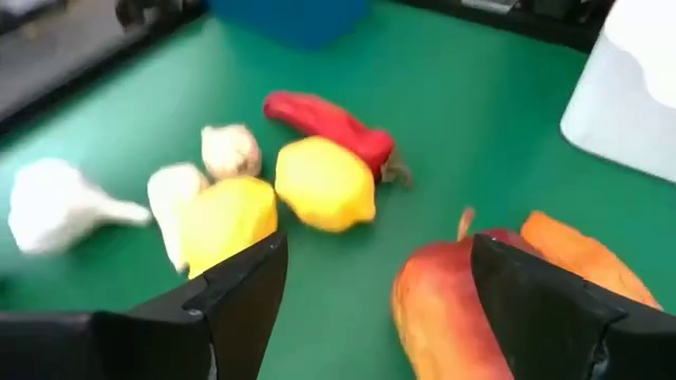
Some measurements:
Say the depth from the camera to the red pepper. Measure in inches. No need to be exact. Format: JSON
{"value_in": 10}
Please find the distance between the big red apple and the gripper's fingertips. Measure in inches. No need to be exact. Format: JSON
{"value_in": 2}
